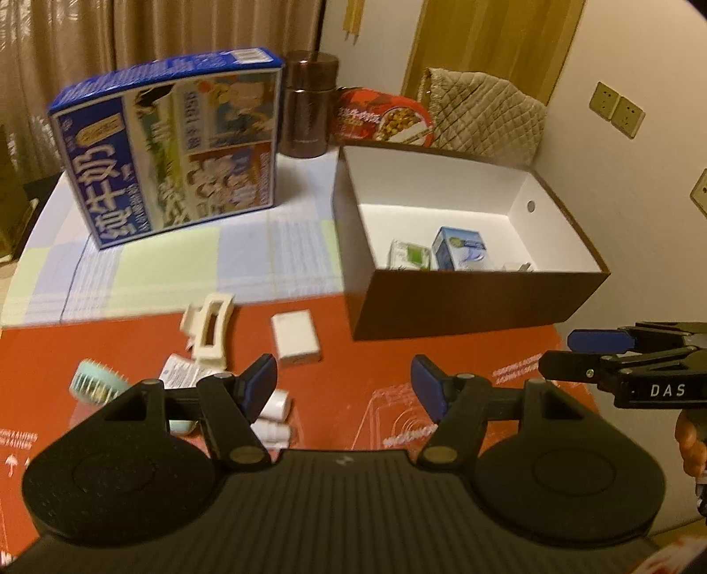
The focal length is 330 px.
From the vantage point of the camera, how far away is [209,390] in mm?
89

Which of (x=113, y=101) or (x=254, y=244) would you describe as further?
(x=254, y=244)

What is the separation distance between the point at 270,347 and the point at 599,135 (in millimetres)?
948

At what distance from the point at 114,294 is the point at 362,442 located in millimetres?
338

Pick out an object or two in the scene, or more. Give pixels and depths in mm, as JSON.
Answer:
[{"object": "green-and-white packet", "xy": [409, 255], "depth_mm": 413}, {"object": "brown cardboard box", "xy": [482, 305], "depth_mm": 336}, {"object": "counter", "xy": [354, 389], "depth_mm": 324}, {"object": "blue-and-white carton", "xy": [460, 250], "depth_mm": 422}, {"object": "white rectangular block", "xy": [295, 338], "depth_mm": 327}, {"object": "ribbed teal comb", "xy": [95, 384], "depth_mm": 218}]

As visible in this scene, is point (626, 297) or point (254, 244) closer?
point (254, 244)

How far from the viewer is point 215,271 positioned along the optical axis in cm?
39.3

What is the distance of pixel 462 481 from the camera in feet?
0.171

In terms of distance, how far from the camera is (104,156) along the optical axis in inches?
11.31

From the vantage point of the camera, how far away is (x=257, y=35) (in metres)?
1.039

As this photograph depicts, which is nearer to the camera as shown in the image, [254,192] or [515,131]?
[254,192]

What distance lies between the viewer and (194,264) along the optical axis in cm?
39.4

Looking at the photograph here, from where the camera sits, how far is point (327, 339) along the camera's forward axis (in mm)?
359

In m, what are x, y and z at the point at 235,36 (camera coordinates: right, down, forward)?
(-0.451, -1.011, 1.038)

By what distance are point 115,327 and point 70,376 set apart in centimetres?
8.5

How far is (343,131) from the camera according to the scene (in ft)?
2.008

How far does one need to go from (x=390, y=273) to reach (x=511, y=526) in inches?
9.51

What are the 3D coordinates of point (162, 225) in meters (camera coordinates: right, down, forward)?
(-0.253, -0.077, 0.406)
